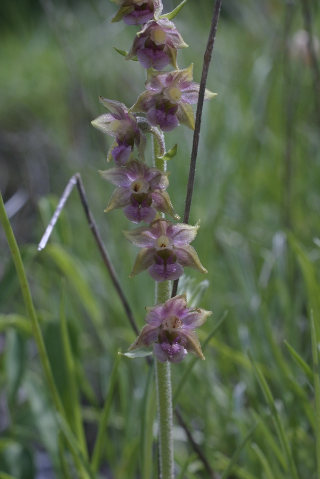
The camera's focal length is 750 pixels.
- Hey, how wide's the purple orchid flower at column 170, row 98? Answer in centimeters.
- 1.8 centimeters
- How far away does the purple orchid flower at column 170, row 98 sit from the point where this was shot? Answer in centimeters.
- 17.1 centimeters
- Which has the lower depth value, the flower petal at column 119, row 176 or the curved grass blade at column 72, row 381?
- The flower petal
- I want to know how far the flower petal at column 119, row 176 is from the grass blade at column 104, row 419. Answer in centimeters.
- 7.6 centimeters
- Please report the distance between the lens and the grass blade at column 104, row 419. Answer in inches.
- 8.4 inches
